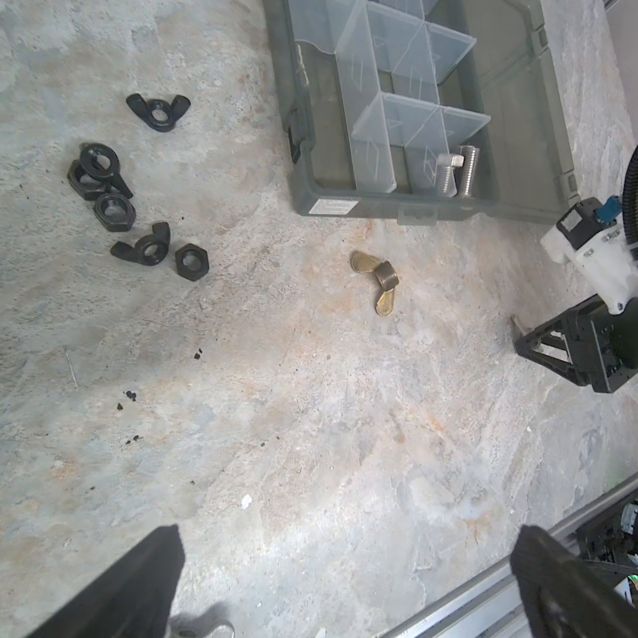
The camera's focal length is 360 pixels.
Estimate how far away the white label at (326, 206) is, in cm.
30.7
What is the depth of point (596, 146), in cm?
54.9
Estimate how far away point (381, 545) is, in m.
0.297
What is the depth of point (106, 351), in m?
0.225
